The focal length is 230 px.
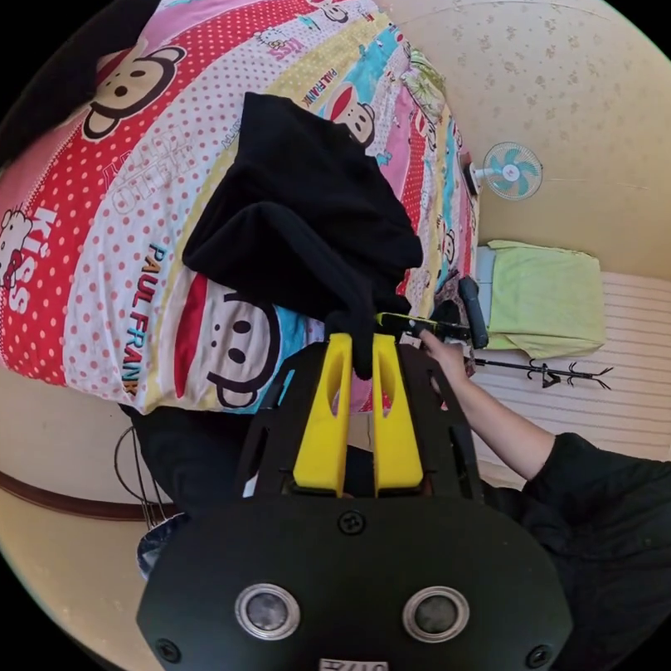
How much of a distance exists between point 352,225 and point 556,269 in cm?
246.2

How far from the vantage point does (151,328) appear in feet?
0.78

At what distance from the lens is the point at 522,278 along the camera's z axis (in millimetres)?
1823

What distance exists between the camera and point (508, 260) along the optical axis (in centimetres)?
190.8

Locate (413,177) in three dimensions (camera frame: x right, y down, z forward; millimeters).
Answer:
(254, -550, 675)

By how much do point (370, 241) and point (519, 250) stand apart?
2345 millimetres

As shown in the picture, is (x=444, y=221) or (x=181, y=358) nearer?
(x=181, y=358)

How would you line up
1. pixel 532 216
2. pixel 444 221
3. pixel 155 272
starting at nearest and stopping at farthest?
pixel 155 272 → pixel 444 221 → pixel 532 216

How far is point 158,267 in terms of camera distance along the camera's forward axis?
0.24m

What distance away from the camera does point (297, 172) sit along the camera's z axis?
0.34m

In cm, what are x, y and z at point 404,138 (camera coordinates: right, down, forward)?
(22.0, -69.8, 63.1)

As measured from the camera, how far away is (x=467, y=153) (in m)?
1.20

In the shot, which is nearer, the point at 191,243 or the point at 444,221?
the point at 191,243

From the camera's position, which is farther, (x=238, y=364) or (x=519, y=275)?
(x=519, y=275)

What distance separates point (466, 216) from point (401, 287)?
3.031 feet

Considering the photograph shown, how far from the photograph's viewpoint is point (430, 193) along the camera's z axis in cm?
76.5

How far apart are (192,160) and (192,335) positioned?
242 millimetres

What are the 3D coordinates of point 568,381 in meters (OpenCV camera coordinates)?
(2.363, 0.461, 1.610)

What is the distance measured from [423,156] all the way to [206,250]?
0.93 m

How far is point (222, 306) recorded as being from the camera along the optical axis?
1.012 ft

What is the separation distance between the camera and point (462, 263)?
3.573 ft

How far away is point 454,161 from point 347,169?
1095 millimetres

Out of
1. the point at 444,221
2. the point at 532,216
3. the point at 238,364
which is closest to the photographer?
the point at 238,364
